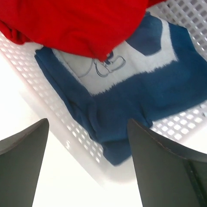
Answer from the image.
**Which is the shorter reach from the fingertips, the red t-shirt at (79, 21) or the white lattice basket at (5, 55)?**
The white lattice basket.

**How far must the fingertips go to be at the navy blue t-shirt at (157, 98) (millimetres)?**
133 mm.

